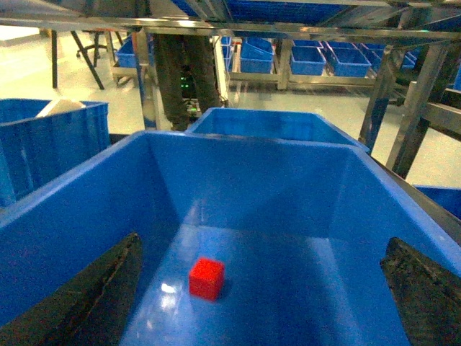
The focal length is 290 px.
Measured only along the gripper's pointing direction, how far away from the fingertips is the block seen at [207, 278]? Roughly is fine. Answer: 7 inches
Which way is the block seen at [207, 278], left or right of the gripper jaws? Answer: left
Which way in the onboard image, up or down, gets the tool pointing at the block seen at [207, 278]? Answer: down
